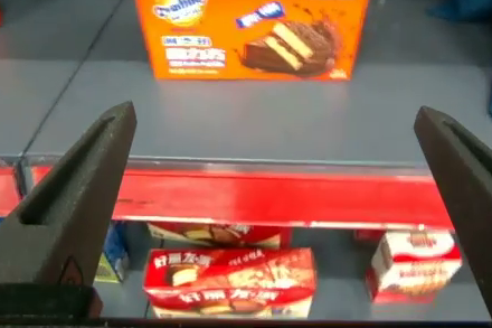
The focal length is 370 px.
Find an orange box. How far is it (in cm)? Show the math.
Pixel: (252, 15)
Edge pixels: (140, 15), (365, 15)
Span in the image = 365 - 140 = 225 px
Real span ≈ 17.9 cm
Distance = focal length · real span / span in the image = 370 · 17.9 / 225 = 29.4 cm
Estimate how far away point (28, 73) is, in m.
0.351
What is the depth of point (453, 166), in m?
0.099
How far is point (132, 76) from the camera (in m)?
0.344
